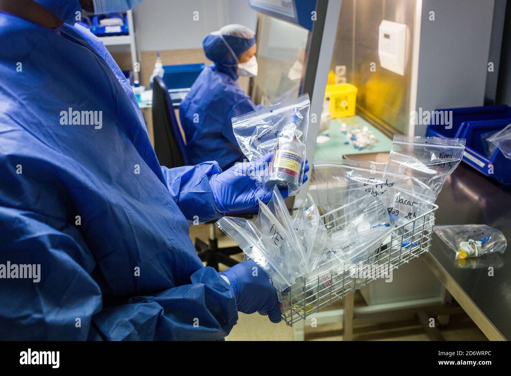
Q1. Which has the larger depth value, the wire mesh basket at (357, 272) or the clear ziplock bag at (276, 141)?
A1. the clear ziplock bag

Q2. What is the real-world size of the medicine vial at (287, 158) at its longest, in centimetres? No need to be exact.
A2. I make the medicine vial at (287, 158) about 15cm.

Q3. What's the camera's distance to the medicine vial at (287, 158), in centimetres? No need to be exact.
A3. 115cm, roughly.

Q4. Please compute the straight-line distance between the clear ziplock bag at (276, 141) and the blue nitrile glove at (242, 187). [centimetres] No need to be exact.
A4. My estimate is 11cm.

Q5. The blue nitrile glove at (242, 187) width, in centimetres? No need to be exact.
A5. Around 9cm across.

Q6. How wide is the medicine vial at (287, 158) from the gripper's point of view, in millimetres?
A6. 56mm

